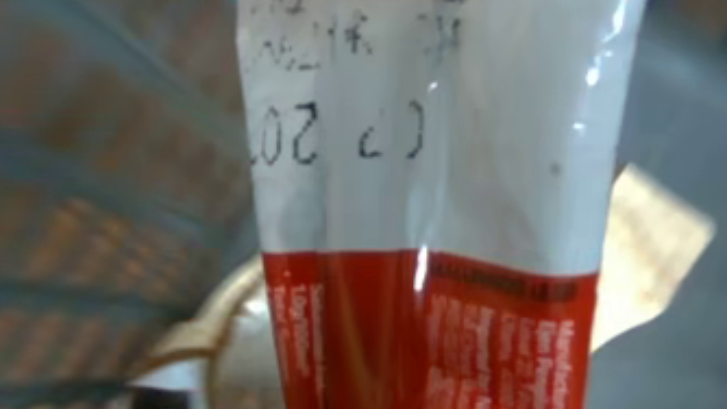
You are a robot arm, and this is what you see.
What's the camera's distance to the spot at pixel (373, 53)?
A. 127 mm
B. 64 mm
B. 64 mm
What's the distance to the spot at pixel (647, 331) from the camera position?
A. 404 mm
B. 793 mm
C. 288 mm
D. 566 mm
C. 288 mm
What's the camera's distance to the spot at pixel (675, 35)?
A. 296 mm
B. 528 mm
A. 296 mm
